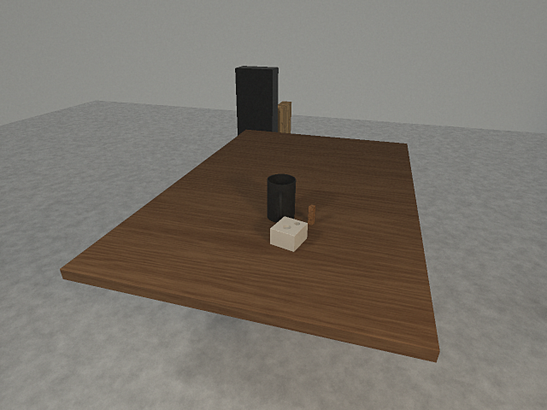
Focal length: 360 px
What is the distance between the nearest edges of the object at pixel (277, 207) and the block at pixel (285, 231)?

0.009 meters

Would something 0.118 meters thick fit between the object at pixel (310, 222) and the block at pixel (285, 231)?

No

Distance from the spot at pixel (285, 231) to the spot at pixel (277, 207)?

0.114 meters

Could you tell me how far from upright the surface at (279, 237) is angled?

0 deg

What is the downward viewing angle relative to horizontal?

27 deg

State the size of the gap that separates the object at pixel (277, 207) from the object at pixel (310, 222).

0.043 meters

